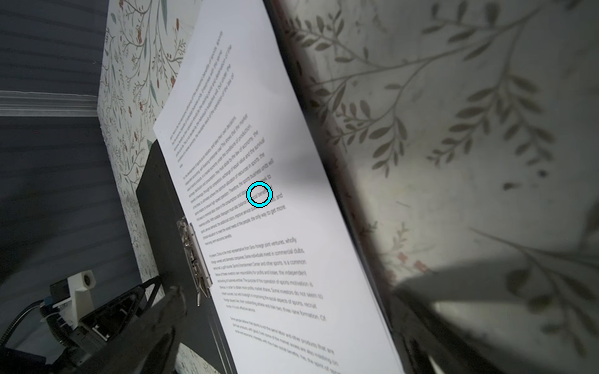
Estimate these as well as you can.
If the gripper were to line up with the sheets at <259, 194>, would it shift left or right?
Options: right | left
left

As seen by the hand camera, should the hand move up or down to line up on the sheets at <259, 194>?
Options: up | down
up

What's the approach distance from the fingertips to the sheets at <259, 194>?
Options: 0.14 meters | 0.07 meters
0.07 meters

